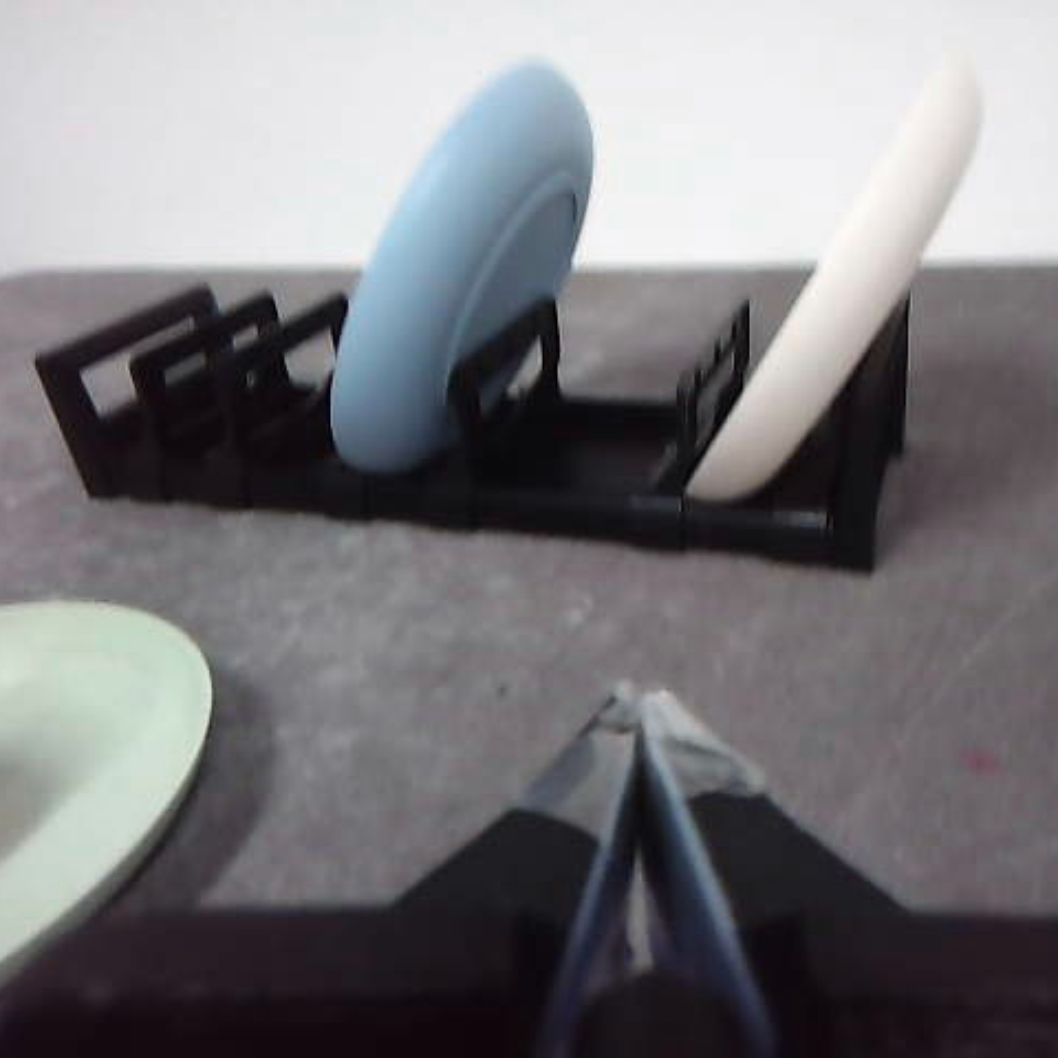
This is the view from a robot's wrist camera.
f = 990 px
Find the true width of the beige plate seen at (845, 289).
3.0 centimeters.
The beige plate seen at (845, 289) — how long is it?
16.5 centimeters.
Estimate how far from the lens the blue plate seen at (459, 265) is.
36.7 centimeters.
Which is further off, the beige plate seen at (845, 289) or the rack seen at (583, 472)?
The rack.
